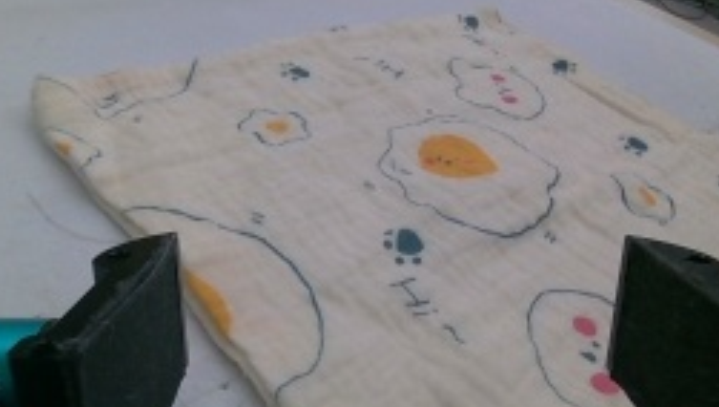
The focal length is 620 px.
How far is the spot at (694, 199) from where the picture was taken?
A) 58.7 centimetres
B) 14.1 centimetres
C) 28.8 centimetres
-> C
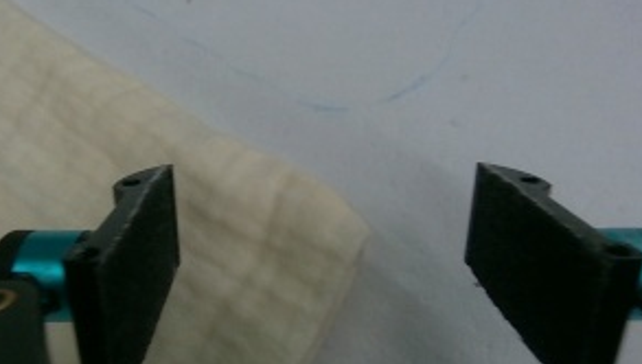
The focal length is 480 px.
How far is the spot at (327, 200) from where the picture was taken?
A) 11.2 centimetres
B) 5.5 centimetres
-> A
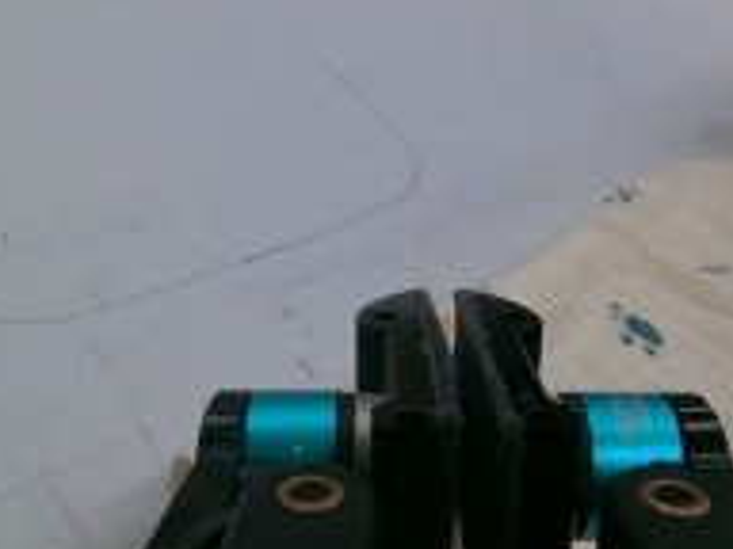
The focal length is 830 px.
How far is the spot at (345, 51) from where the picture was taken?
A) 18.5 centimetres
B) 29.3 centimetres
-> B
